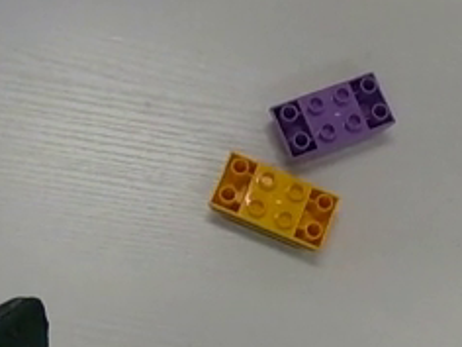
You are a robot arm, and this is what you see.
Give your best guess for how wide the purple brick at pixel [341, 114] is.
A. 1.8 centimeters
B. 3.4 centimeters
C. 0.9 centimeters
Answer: B.
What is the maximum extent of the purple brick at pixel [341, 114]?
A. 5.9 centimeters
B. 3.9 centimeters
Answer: A.
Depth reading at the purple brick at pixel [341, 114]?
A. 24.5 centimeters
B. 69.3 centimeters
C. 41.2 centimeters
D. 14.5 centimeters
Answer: C.
